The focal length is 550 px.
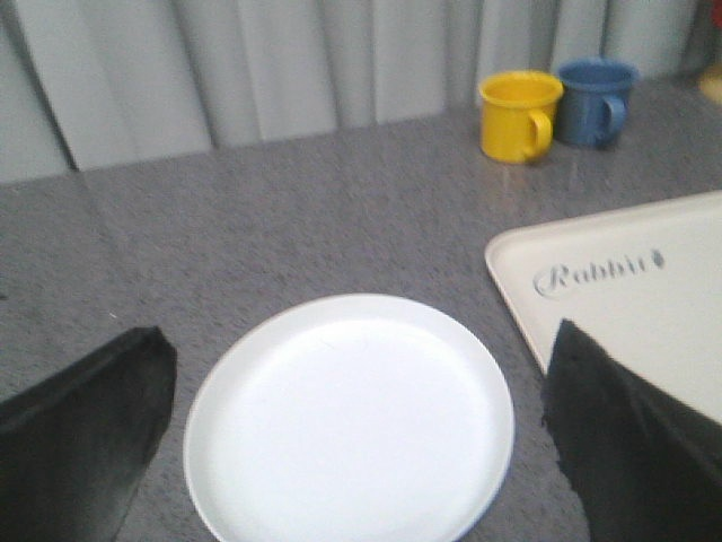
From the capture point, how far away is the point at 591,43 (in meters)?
0.642

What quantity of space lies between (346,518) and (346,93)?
1.533ft

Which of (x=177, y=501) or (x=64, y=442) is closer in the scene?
(x=64, y=442)

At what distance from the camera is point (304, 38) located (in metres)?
0.580

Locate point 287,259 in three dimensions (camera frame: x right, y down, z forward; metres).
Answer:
(-0.063, 0.011, 0.468)

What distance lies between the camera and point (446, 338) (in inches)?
14.57

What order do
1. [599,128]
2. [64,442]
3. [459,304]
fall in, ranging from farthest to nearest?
[599,128], [459,304], [64,442]

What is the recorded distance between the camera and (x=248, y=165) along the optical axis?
0.601 m

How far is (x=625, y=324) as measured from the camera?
370 millimetres

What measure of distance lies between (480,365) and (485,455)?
0.186ft

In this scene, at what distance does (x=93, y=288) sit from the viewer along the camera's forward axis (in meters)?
0.463

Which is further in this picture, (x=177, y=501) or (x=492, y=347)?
(x=492, y=347)

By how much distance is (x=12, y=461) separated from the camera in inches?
2.53

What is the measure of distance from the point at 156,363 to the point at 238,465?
0.256 m

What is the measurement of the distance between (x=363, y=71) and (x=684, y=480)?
0.601 meters

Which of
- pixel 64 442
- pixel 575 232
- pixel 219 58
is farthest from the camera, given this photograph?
pixel 219 58

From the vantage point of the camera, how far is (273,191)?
1.818 feet

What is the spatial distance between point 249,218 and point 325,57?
0.206 m

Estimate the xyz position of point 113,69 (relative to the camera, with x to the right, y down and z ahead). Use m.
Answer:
(-0.251, -0.178, 0.563)

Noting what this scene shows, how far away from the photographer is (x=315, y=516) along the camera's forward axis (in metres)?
0.298

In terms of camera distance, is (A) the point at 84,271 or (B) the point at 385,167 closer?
(A) the point at 84,271

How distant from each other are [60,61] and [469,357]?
1.595ft

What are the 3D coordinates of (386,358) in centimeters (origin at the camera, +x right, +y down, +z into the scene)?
(1.7, 7.7, 37.6)
